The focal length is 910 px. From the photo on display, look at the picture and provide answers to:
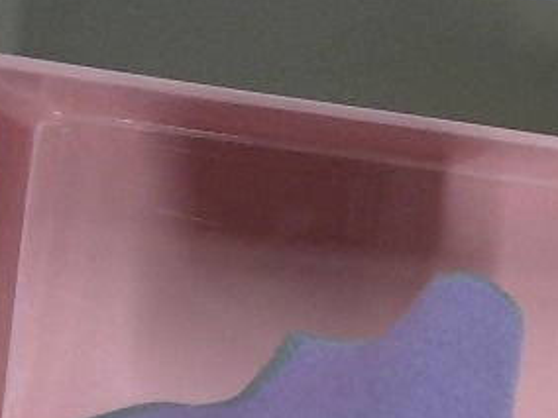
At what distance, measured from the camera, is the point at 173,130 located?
0.38 m

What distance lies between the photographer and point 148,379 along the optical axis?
0.38m

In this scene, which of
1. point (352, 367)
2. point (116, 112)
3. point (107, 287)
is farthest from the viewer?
point (107, 287)

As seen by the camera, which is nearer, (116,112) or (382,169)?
(116,112)

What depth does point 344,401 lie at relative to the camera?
14.4 cm

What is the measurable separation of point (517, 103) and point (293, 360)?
10.75 inches

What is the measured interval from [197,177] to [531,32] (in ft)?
0.52

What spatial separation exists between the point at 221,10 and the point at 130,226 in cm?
9.6

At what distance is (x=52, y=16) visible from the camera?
14.75 inches

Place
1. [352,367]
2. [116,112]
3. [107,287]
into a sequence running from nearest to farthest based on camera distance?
[352,367], [116,112], [107,287]

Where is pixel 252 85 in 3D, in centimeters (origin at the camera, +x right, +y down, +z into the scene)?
(-1.1, -5.2, 38.4)

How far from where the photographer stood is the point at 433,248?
1.281ft

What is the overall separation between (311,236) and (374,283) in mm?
34

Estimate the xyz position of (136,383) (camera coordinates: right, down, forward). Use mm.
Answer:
(-59, 73, 379)

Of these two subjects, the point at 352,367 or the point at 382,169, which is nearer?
the point at 352,367

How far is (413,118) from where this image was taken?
0.939 feet

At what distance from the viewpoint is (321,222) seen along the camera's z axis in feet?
1.26

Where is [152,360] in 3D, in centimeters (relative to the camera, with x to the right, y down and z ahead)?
(-5.2, 6.3, 38.0)

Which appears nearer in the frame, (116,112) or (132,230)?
(116,112)

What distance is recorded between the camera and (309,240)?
1.263 feet

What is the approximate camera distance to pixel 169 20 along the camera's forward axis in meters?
0.38

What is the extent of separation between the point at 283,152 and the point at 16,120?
4.16 inches

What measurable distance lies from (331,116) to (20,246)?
0.15 m
